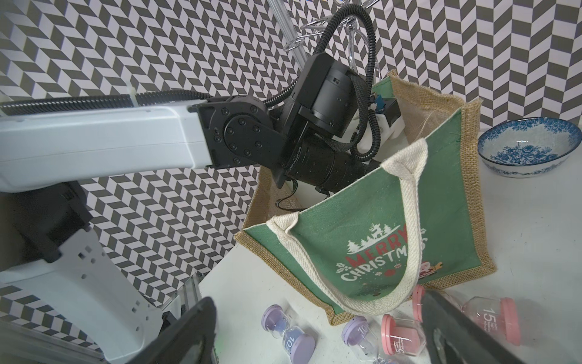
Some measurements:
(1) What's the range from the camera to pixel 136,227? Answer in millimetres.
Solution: about 558 mm
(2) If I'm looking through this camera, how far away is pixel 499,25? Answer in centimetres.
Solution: about 36.5 cm
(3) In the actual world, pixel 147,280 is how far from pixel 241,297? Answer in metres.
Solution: about 0.337 m
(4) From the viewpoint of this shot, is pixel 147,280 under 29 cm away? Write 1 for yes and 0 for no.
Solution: 0
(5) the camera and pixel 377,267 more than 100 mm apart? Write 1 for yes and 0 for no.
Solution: 1
